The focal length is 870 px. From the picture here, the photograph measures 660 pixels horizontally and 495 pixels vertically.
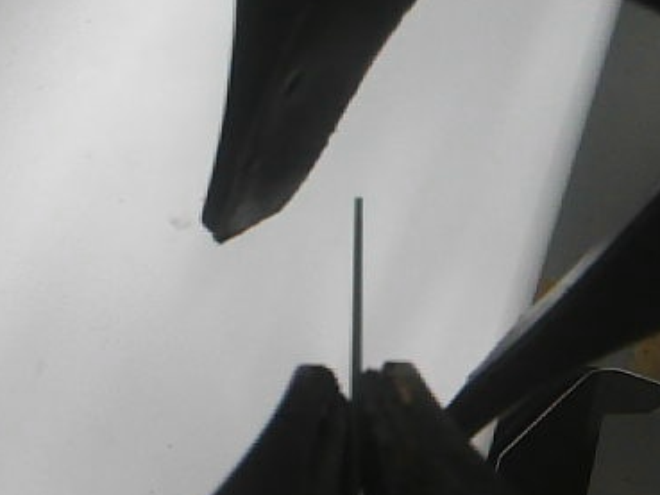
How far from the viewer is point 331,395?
116 mm

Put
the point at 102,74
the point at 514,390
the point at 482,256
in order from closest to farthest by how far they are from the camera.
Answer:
the point at 514,390
the point at 482,256
the point at 102,74

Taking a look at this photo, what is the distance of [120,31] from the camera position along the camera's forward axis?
30.4 cm

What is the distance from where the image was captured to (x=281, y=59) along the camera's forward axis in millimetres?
128

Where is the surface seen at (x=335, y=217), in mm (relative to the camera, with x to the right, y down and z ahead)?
(2, -10, 279)

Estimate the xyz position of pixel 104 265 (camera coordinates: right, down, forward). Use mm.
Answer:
(-69, 5, 272)

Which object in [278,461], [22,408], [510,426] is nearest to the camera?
[278,461]

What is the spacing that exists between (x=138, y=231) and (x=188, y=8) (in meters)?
0.086

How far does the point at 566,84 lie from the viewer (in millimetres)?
301

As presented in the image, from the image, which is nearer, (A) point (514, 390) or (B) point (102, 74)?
(A) point (514, 390)

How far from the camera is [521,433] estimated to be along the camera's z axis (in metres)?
0.942

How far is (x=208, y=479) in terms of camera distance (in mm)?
249

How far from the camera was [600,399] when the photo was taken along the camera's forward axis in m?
0.906

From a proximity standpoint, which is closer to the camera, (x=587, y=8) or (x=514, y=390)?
(x=514, y=390)

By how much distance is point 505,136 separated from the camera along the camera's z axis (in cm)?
29.2

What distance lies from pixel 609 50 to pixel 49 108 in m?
0.197

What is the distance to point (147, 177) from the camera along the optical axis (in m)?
0.283

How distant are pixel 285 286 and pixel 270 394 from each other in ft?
0.109

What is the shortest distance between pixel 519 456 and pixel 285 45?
2.814ft

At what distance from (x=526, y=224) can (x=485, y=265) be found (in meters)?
0.020

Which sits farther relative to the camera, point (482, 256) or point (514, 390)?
point (482, 256)

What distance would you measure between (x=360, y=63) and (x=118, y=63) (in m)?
0.174

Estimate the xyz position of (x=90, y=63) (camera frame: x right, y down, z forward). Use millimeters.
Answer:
(-81, -63, 299)
